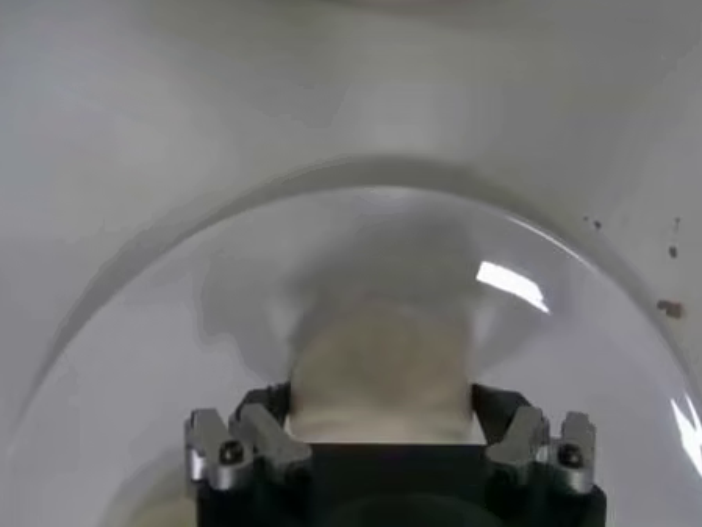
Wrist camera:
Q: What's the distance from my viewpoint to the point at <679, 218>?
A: I'd say 27.0 cm.
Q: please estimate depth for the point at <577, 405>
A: The depth is 24.8 cm.
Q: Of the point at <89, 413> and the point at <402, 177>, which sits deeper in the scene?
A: I'd go with the point at <402, 177>.
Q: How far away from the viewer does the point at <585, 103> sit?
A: Close to 27.0 cm.
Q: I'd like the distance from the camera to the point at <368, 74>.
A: About 25.8 cm from the camera.
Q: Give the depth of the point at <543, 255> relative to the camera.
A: The depth is 25.0 cm.
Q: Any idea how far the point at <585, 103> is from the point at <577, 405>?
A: About 15.7 cm.
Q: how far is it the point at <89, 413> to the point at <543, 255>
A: roughly 21.9 cm
